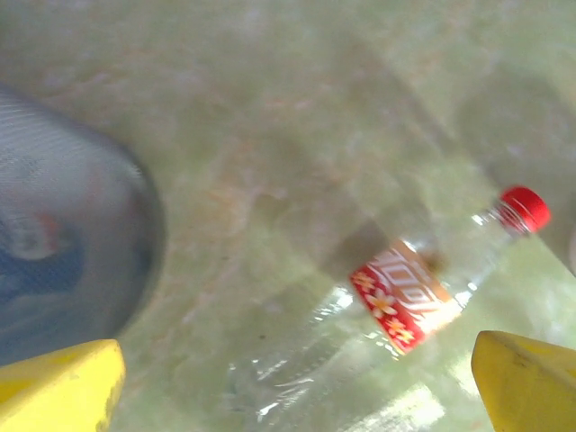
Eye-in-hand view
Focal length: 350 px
the depth at the loose bottle in centimetres? Spell it out. twenty-one centimetres
To grab the red cap, do I steer left or right? right
How far should the end effector advance along its axis to be level with the red cap in centimetres? Spell it out. thirteen centimetres
left or right of the gripper, the loose bottle? right
